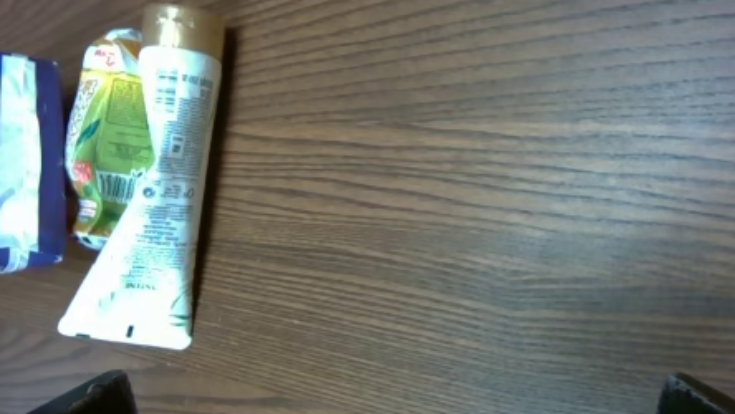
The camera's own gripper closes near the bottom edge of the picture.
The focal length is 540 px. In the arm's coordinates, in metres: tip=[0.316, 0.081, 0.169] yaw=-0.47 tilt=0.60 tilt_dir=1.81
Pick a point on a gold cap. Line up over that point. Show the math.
Gold cap: at (186, 27)
Spot straight below the gripper: (545, 283)
Error right in the picture: about -0.198 m
Error up in the picture: about 0.140 m
Picture right, in the arm's axes = (cos(yaw), sin(yaw)) = (cos(-0.47), sin(-0.47)) = (0.892, -0.453)
Picture up, in the arm's axes = (-sin(yaw), cos(yaw)) = (0.453, 0.892)
Move = error right * picture right + error up * picture up = -0.198 * (0.892, -0.453) + 0.140 * (0.453, 0.892) = (-0.113, 0.215) m
Target = tip + move = (0.316, 0.081) + (-0.113, 0.215) = (0.203, 0.296) m
Length of the move = sqrt((-0.113)^2 + 0.215^2) = 0.243 m
Already lined up (within 0.02 m)? 0.243 >= 0.02, so no
